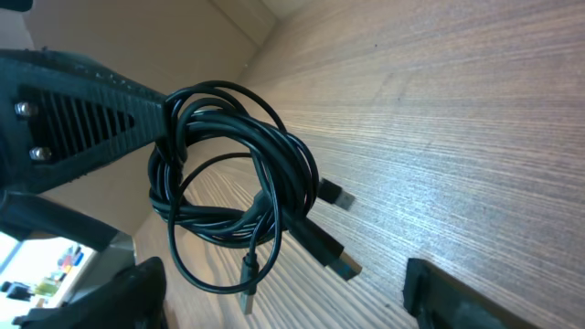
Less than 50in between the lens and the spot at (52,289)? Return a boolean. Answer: False
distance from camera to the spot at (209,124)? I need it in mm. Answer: 131mm.
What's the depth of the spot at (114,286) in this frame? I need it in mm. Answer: 71mm.
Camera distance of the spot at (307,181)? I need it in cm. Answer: 13.2cm.
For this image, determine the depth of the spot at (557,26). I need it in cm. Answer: 24.1cm.
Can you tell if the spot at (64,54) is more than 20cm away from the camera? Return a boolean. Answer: False
